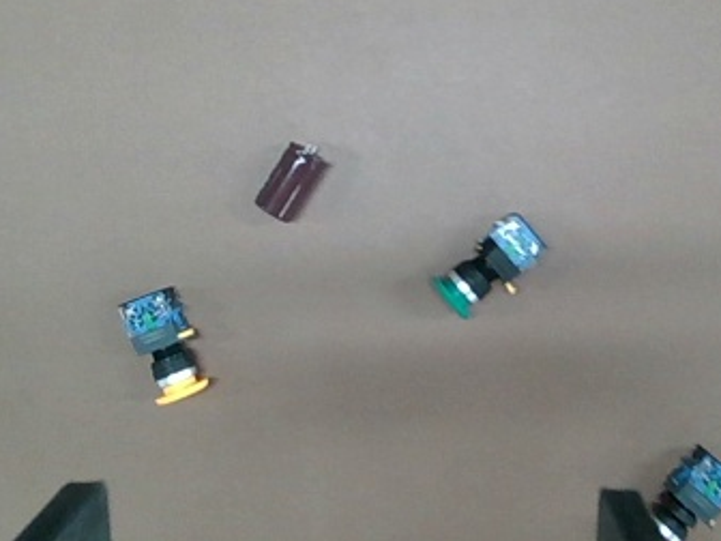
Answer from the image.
1. What's the left-right and up-down distance between where the gripper is pointing and the dark maroon cylinder at (297, 172)?
2.6 inches to the left, 1.3 inches up
2. From the tips of the fingers, how far forward along the approach axis is the dark maroon cylinder at (297, 172)?
16.5 inches
